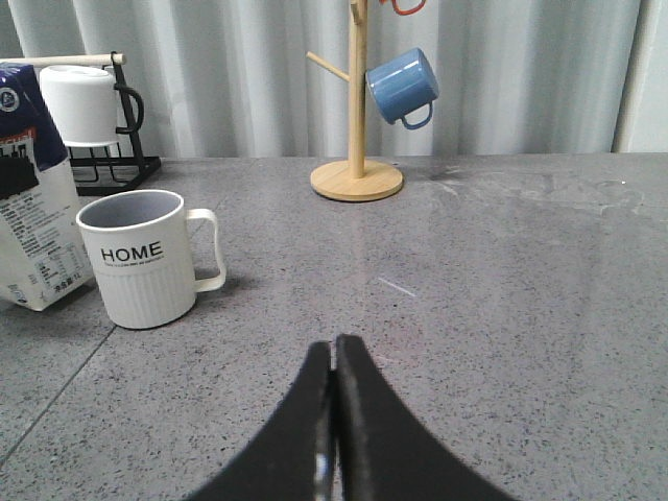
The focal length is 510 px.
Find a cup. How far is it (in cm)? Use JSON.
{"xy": [141, 262], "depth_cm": 40.2}
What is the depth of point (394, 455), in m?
0.070
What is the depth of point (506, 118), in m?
0.796
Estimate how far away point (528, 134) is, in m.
0.804
